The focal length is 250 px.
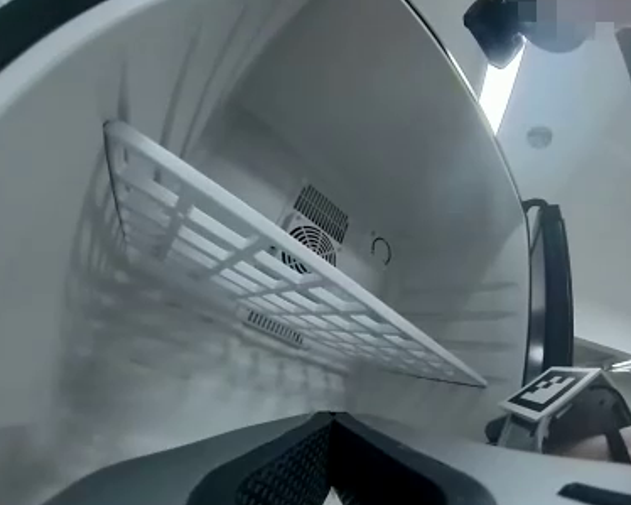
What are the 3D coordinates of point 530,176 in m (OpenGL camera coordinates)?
(1.922, 0.753, -1.877)

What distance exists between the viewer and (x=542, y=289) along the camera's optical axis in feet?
0.827

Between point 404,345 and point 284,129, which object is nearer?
point 404,345

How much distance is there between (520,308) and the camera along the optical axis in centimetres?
24.8

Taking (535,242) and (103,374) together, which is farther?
(535,242)

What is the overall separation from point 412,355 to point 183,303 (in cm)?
21.8

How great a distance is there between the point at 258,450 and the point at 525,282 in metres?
0.342

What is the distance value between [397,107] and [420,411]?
1.163 feet

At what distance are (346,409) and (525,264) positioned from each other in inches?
12.36

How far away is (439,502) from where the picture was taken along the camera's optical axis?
0.041 meters

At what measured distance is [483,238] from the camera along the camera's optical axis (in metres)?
0.333

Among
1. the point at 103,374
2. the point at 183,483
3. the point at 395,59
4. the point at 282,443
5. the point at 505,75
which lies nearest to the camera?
the point at 183,483

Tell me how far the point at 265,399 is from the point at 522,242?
1.265 ft

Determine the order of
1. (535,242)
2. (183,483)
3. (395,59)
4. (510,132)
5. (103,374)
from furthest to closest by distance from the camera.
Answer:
(510,132) > (535,242) > (395,59) > (103,374) > (183,483)

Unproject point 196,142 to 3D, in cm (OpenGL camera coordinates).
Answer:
(-11.5, 10.8, -23.3)

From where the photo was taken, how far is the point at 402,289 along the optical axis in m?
0.397

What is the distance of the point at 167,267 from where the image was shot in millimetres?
225

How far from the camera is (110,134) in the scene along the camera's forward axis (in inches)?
2.78

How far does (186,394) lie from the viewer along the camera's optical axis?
0.208m

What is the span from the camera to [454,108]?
23.2 cm

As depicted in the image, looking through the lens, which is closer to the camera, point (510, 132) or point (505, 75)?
point (505, 75)

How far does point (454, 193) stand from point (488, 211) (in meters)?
0.058

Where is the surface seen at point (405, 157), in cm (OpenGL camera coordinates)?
(10.9, 11.9, -30.1)
